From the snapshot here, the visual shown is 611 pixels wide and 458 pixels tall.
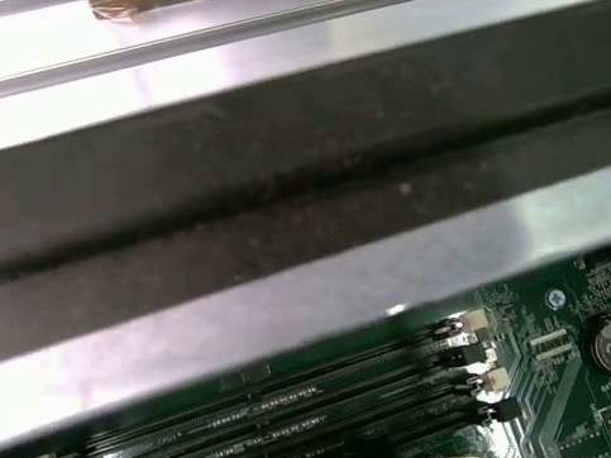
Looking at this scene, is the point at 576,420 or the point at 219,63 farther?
the point at 219,63

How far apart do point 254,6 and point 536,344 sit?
19.1 centimetres

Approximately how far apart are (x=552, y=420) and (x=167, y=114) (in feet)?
0.608

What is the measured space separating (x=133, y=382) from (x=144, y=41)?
22.9 cm

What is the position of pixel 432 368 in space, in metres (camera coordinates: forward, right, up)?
(0.173, 0.045, -0.050)

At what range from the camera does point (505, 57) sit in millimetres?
37

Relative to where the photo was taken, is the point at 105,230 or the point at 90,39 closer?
the point at 105,230

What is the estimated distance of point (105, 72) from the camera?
228 mm

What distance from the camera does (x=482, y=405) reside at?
166 millimetres

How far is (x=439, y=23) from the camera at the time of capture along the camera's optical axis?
9.43 inches

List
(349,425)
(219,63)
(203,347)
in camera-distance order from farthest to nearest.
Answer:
(219,63) → (349,425) → (203,347)

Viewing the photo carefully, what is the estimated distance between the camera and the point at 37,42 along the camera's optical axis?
0.757 ft

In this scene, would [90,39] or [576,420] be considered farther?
[90,39]

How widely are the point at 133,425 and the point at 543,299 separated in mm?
154

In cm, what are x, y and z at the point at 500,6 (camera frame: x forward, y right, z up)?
(24.2, 9.4, 10.7)

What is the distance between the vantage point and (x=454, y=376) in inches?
6.75

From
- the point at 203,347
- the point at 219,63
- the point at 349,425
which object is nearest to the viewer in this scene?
the point at 203,347

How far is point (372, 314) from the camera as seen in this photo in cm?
3.3

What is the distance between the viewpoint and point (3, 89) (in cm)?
22.5

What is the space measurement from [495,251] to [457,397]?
15.2 centimetres

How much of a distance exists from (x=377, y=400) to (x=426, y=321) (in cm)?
3.3

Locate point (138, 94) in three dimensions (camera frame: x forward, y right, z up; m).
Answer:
(0.226, -0.073, 0.059)

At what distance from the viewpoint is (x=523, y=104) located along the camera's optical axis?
0.119 feet
